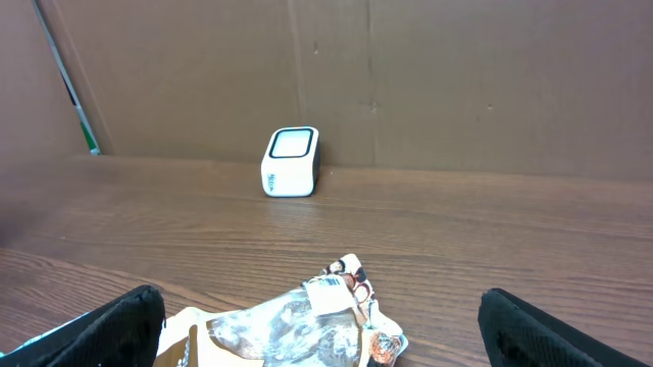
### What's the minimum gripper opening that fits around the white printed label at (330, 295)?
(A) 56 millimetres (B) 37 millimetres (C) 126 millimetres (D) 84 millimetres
B

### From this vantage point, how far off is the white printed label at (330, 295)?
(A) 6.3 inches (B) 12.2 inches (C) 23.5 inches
B

